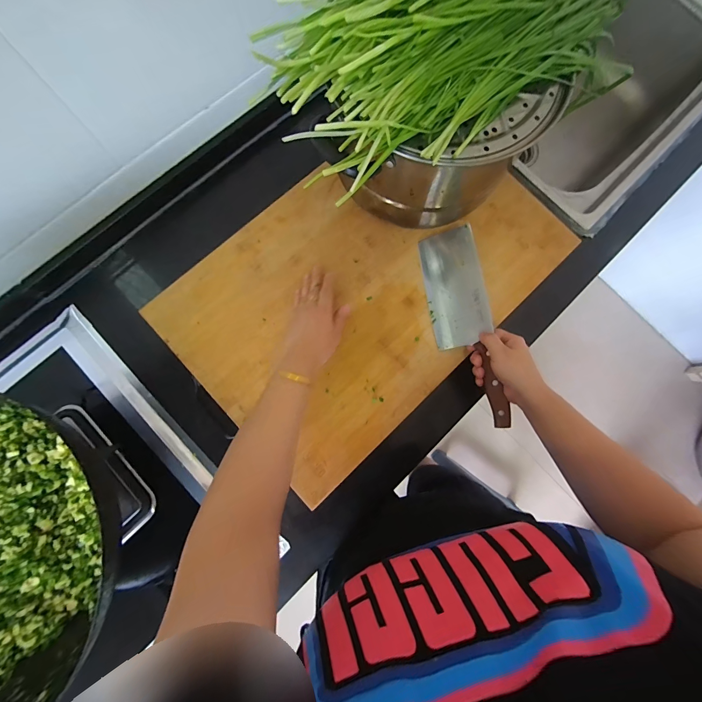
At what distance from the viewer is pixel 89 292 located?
1.600ft

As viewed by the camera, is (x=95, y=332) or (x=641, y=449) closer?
(x=95, y=332)

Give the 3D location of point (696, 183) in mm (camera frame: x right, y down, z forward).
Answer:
(1016, -493, 921)

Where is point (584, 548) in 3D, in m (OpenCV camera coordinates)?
(0.160, 0.135, 0.215)

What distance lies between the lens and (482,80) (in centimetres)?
31.7

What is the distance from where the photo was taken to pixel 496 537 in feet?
0.789

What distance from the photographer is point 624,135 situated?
30.55 inches

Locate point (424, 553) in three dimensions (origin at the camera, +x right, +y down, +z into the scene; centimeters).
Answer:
(5.7, 15.7, 24.4)

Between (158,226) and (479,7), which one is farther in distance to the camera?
(158,226)

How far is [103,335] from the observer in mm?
482

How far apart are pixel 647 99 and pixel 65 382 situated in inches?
51.41

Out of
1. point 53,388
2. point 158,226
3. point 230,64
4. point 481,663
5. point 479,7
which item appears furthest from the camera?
point 230,64

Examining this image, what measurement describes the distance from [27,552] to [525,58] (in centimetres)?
72.7

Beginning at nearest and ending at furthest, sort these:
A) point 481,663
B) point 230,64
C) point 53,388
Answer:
point 481,663
point 53,388
point 230,64

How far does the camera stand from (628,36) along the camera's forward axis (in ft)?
2.427

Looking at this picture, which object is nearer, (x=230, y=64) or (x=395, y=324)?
(x=395, y=324)

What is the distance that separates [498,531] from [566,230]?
1.651 ft

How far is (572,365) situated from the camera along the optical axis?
1.585 metres

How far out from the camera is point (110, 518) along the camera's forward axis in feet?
0.986

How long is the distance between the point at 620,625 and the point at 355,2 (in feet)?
1.702

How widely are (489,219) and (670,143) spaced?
0.384m

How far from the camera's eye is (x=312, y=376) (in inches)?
16.44

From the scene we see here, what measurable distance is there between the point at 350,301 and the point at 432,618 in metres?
0.382
